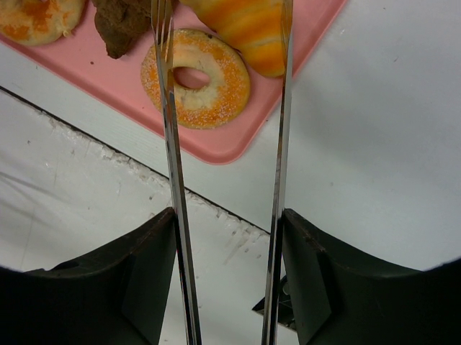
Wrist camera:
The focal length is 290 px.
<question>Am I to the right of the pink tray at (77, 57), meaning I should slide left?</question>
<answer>Yes.</answer>
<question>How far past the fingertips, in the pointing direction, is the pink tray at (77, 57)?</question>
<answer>Approximately 18.6 centimetres.</answer>
